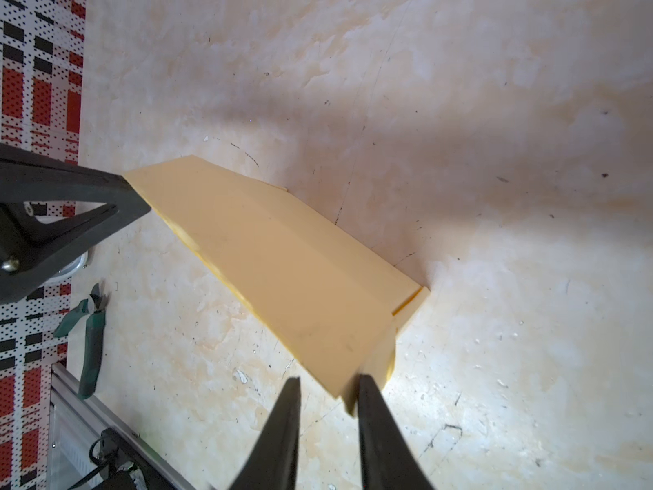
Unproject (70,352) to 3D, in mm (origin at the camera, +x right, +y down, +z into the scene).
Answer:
(-455, 178, 489)

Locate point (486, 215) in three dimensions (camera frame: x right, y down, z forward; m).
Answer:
(0.106, -0.019, 0.183)

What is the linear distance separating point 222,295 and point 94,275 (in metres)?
0.294

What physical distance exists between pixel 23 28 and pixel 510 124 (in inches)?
27.52

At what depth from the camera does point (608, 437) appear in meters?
0.159

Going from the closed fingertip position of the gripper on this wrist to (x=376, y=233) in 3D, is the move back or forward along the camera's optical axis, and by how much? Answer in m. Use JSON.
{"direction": "forward", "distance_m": 0.123}

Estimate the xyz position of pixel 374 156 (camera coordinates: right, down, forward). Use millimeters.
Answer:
(38, -66, 218)

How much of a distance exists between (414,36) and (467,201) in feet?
0.397

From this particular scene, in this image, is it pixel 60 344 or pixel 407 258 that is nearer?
pixel 407 258

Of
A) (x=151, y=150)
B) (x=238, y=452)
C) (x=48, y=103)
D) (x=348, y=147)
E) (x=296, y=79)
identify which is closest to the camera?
(x=348, y=147)

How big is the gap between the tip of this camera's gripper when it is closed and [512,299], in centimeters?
14.7

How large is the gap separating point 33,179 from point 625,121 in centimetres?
30.1

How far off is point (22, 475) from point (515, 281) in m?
0.860

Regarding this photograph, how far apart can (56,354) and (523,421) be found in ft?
2.435

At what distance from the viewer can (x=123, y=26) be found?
38.6 cm

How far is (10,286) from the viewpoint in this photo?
0.133 meters

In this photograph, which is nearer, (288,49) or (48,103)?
(288,49)

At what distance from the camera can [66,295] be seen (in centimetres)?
52.6

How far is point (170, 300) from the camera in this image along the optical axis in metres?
0.349

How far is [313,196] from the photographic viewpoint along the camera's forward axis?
245mm

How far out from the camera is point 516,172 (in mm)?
175

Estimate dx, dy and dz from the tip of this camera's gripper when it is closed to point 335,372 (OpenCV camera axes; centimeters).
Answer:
(0.5, -1.0, -0.7)

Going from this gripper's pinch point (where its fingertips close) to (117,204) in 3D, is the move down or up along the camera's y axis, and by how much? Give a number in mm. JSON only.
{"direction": "up", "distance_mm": 69}

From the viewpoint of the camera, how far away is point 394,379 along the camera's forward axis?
216 millimetres

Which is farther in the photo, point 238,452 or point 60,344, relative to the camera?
point 60,344

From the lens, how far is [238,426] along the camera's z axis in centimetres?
29.8

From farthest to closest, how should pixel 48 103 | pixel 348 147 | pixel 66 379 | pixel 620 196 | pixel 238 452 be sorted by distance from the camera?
pixel 66 379, pixel 48 103, pixel 238 452, pixel 348 147, pixel 620 196
